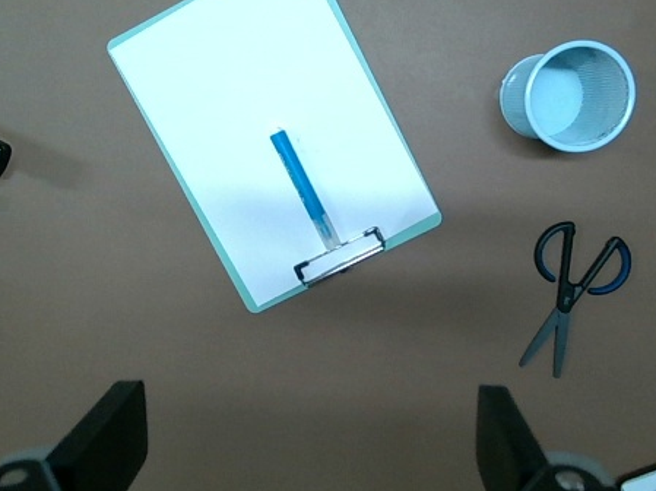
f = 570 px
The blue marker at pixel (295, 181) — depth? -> 55.5 cm
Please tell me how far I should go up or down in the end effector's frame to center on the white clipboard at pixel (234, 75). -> up 13.0 cm
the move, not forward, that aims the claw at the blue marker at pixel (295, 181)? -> left 4.3 cm, then up 2.6 cm
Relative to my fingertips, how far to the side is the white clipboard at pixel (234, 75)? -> left 10.3 cm
